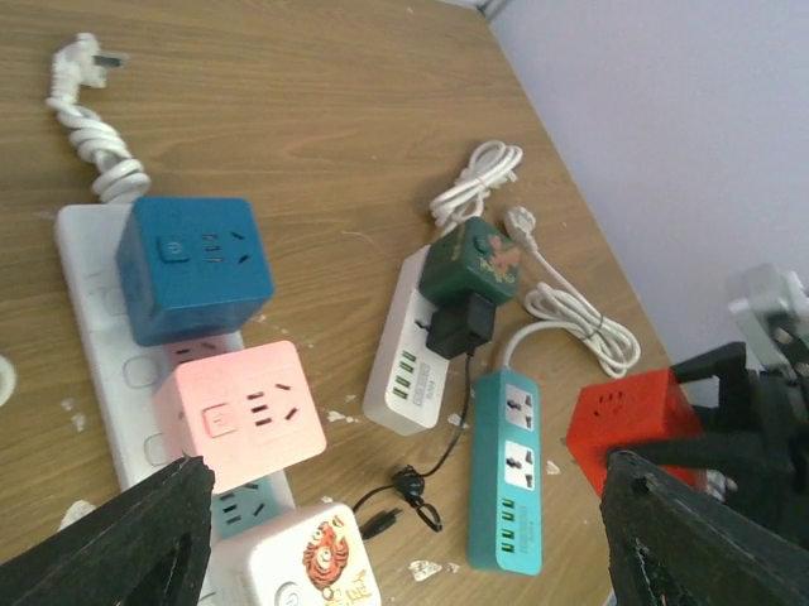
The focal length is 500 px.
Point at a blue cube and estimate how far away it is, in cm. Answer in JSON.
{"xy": [192, 264], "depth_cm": 23.9}
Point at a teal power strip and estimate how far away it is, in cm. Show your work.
Pixel: (503, 542)
Edge pixels: (504, 369), (504, 571)
Size in pixels = 571 - 369 = 202 px
Physical size ≈ 15.7 cm
Distance = focal length * physical size / size in pixels = 500 * 15.7 / 202 = 38.9 cm
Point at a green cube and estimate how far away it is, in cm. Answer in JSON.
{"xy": [475, 259], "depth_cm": 36.6}
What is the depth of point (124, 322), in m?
0.267
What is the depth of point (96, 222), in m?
0.277
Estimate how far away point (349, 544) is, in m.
0.232
